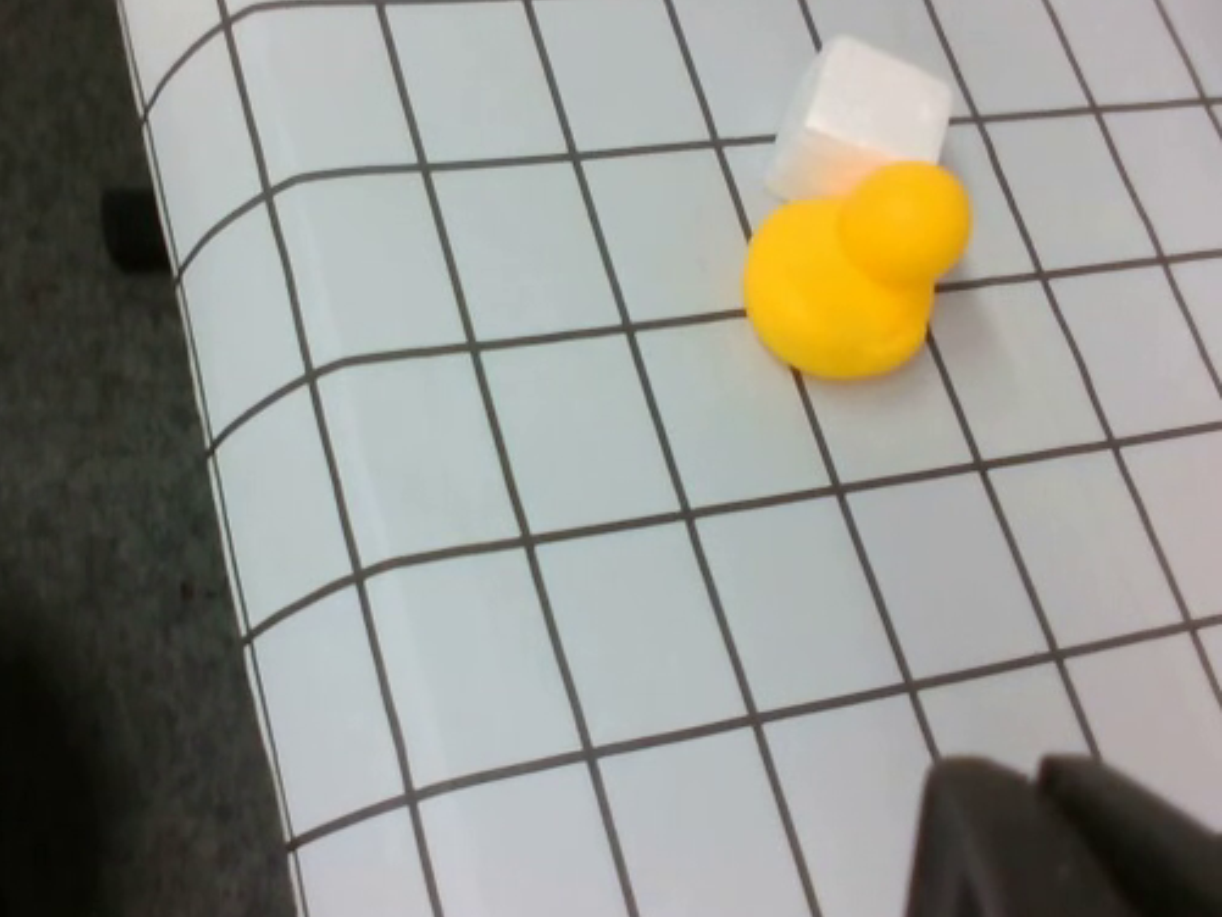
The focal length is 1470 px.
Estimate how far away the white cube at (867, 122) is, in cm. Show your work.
Physical size ~ 3.7 cm
Edges: (838, 192), (897, 56)
Size in pixels = sqrt((897 - 838)**2 + (192 - 56)**2) = 148 px
Depth = focal length * physical size / size in pixels = 1470 * 3.7 / 148 = 36.8 cm
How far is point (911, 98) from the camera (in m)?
0.373
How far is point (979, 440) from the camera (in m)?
0.388
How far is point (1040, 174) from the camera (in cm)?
42.5
